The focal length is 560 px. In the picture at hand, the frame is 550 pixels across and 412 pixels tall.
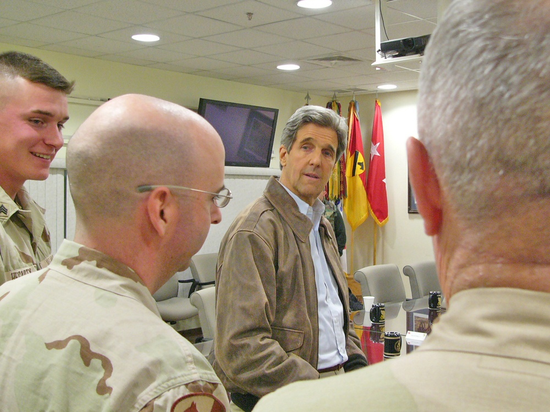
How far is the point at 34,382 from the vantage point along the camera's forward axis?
0.88 m

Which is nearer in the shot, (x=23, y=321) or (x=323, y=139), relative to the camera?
(x=23, y=321)

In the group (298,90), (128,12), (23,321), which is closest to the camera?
(23,321)

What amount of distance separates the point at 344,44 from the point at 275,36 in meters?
0.77

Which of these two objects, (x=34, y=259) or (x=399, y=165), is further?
(x=399, y=165)

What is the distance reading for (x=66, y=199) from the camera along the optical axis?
4.36 m

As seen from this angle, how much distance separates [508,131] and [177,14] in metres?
4.64

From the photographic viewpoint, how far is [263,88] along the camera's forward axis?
848 cm

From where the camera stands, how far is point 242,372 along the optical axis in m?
1.76

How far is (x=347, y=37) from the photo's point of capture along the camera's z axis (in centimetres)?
553

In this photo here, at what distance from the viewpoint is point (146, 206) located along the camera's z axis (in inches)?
41.8

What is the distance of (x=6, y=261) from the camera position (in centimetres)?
174

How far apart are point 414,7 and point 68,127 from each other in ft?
13.3

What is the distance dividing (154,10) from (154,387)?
431 centimetres

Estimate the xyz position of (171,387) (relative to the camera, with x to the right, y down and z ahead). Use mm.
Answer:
(-157, 276, 854)

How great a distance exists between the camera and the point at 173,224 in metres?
1.11

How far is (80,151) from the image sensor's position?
106 centimetres

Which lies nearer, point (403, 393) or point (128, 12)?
point (403, 393)

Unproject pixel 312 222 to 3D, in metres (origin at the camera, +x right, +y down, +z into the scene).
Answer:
(0.14, 0.06, 2.12)

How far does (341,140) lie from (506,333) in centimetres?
196

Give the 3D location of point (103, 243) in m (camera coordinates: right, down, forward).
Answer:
(-0.32, 0.07, 1.04)

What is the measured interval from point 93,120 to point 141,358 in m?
0.47

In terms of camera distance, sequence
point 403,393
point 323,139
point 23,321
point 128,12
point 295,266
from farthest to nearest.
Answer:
1. point 128,12
2. point 323,139
3. point 295,266
4. point 23,321
5. point 403,393
